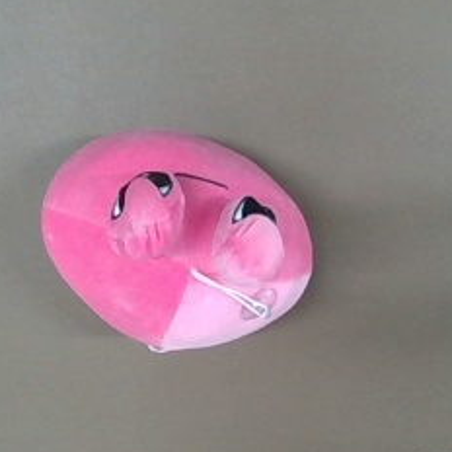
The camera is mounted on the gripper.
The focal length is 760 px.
What's the pink toy near (170,230)'s width? (in centimetres) Use a full sentence. The span of the pink toy near (170,230) from edge to edge is 17.9 centimeters.
Tell me the distance from the camera to the pink toy near (170,230). (in centimetres) Use a full sentence. The pink toy near (170,230) has a depth from the camera of 45.8 centimeters.
